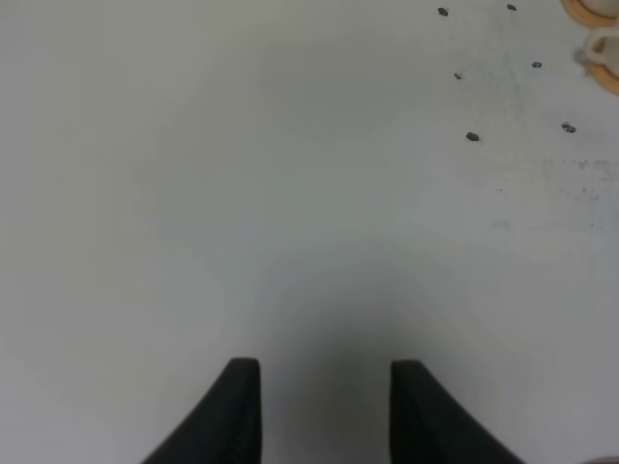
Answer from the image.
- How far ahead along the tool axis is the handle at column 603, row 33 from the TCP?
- About 34.9cm.
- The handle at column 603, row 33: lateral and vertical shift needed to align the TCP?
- Translate 20.8cm to the right and 4.3cm up.
